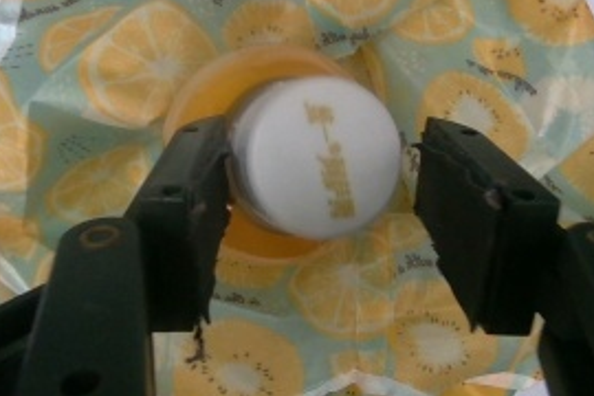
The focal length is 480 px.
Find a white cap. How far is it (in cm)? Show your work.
Location: (313, 130)
Edges: (234, 158), (399, 158)
Span in pixels = 399 - 234 = 165 px
Actual span: about 3.4 cm
Depth = focal length * actual span / span in pixels = 480 * 3.4 / 165 = 9.9 cm
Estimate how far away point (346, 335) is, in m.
0.180
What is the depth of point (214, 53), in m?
0.170
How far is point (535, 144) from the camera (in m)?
0.192
